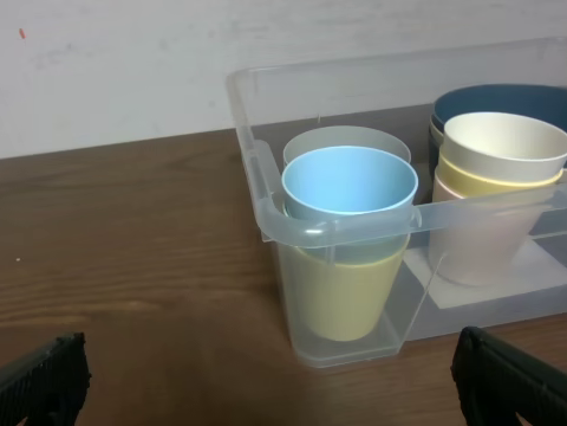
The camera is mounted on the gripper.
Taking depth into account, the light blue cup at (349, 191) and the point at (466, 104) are 9.2 inches apart.
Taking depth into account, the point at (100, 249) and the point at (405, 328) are 11.7 inches apart.
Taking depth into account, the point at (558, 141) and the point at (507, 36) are 17.8 inches apart.
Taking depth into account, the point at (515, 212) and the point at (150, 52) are 19.4 inches apart.
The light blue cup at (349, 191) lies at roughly 10.3 inches from the camera.
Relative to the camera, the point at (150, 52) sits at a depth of 20.4 inches.
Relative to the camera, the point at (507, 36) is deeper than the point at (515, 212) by 16.5 inches.
